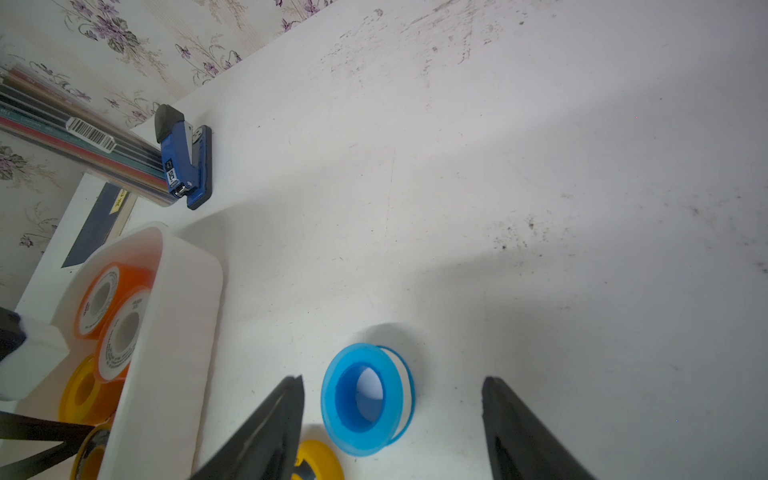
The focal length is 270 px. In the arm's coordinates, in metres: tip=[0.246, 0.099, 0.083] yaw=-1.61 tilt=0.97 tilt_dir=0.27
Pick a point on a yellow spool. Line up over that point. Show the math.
Yellow spool: pixel (319, 461)
Going straight down, the gripper lands at: (442, 385)
Error right in the picture ≈ -0.074 m
Error up in the picture ≈ -0.040 m
Picture right, in the arm's axes = (cos(yaw), sin(yaw)) = (cos(-1.61), sin(-1.61)) = (-0.039, -0.999)
Picture up, in the arm's axes = (-sin(yaw), cos(yaw)) = (0.999, -0.039)
Move = error right × picture right + error up × picture up = -0.074 × (-0.039, -0.999) + (-0.040) × (0.999, -0.039) = (-0.037, 0.075) m
Goal = tip + move = (0.246, 0.099) + (-0.037, 0.075) = (0.209, 0.174) m
Length of the move = √((-0.037)² + 0.075²) = 0.084 m
Lined up before the move (within 0.02 m)? 0.084 ≥ 0.02, so no
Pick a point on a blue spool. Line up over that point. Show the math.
Blue spool: pixel (365, 398)
Going straight down, the gripper lands at: (442, 385)
Error right in the picture ≈ -0.051 m
Error up in the picture ≈ -0.009 m
Picture right, in the arm's axes = (cos(yaw), sin(yaw)) = (cos(-1.61), sin(-1.61)) = (-0.039, -0.999)
Picture up, in the arm's axes = (-sin(yaw), cos(yaw)) = (0.999, -0.039)
Move = error right × picture right + error up × picture up = -0.051 × (-0.039, -0.999) + (-0.009) × (0.999, -0.039) = (-0.007, 0.051) m
Goal = tip + move = (0.246, 0.099) + (-0.007, 0.051) = (0.239, 0.150) m
Length of the move = √((-0.007)² + 0.051²) = 0.051 m
Lined up before the move (within 0.02 m)? 0.051 ≥ 0.02, so no
